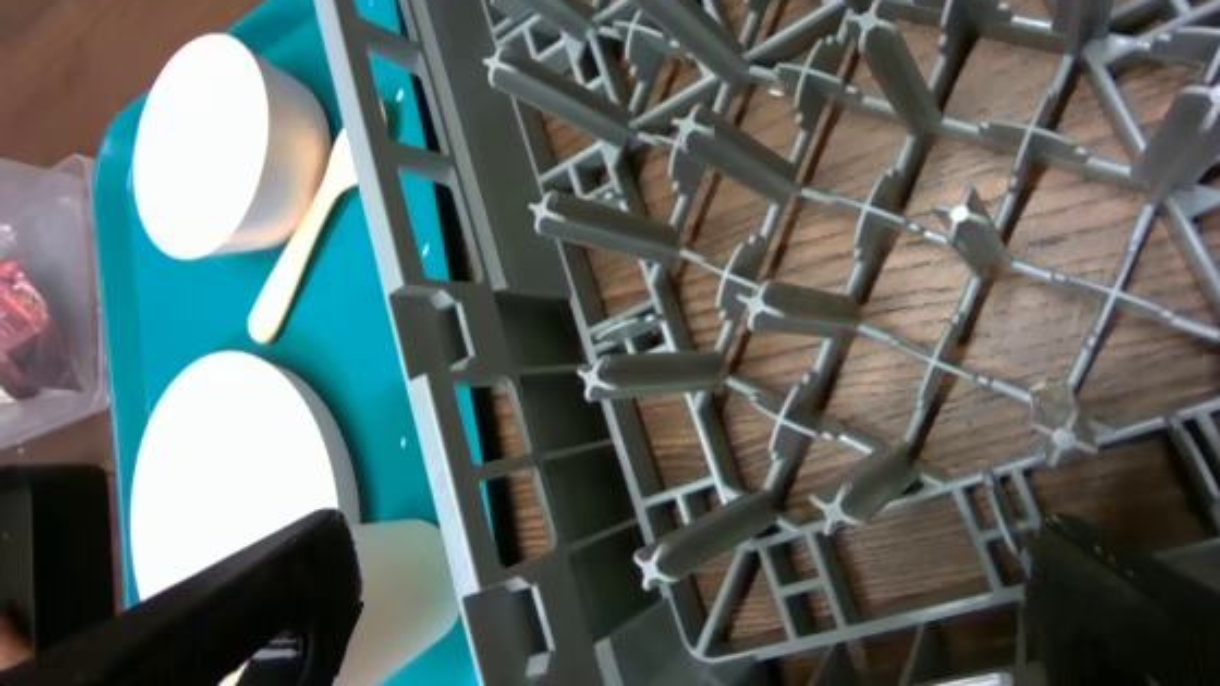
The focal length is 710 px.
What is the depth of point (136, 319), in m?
0.472
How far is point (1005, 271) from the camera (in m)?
0.234
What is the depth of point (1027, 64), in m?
0.236
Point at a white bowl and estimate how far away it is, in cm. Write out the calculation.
Location: (229, 155)
Edge pixels: (174, 257), (270, 66)
Size in pixels = sqrt((270 - 174)**2 + (257 - 66)**2) = 214 px
Real size ~ 11.4 cm
Distance = focal length * real size / size in pixels = 710 * 11.4 / 214 = 37.8 cm
